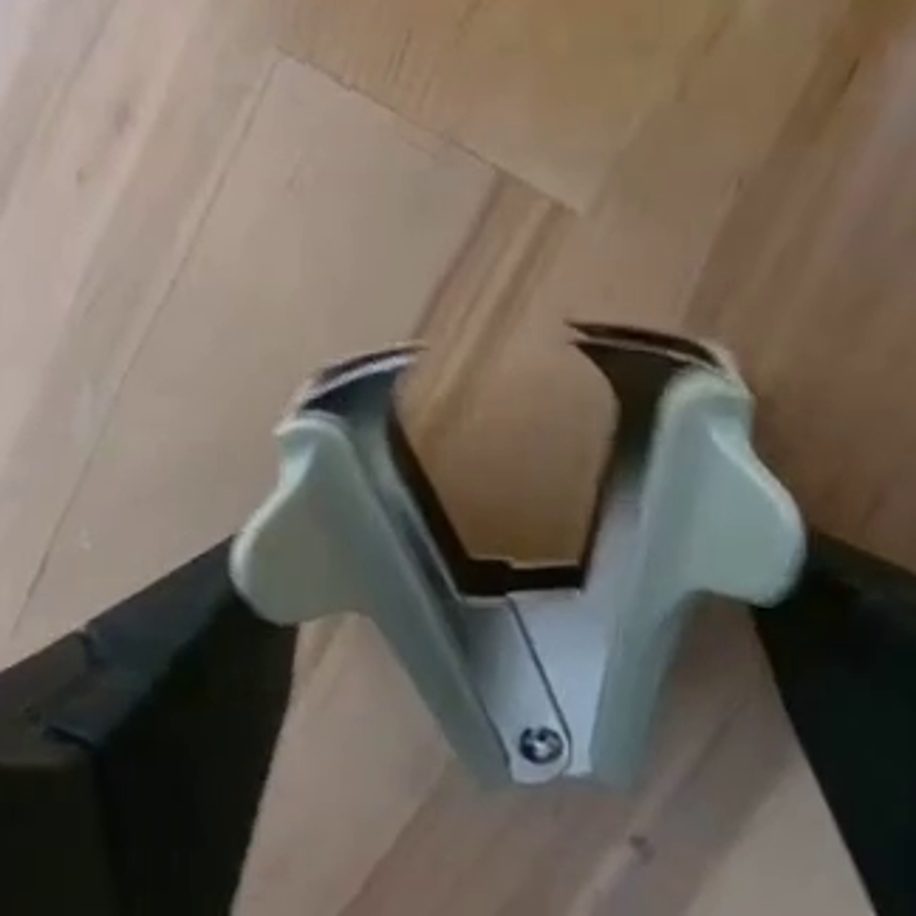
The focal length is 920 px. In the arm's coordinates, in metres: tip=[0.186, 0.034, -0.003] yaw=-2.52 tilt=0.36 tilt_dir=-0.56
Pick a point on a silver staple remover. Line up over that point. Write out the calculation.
Silver staple remover: pixel (532, 646)
Spot straight below the gripper: (533, 574)
Offset right in the picture ≈ 0.000 m
Offset up in the picture ≈ -0.006 m
Picture right, in the arm's axes = (cos(yaw), sin(yaw)) = (cos(-2.52), sin(-2.52)) = (-0.813, -0.582)
Picture up, in the arm's axes = (-sin(yaw), cos(yaw)) = (0.582, -0.813)
Move = offset right × picture right + offset up × picture up = 0.000 × (-0.813, -0.582) + (-0.006) × (0.582, -0.813) = (-0.003, 0.005) m
Target = tip + move = (0.186, 0.034) + (-0.003, 0.005) = (0.183, 0.039) m
Distance to move = √((-0.003)² + 0.005²) = 0.006 m
Lined up to begin with (within 0.02 m)? 0.006 < 0.02, so yes
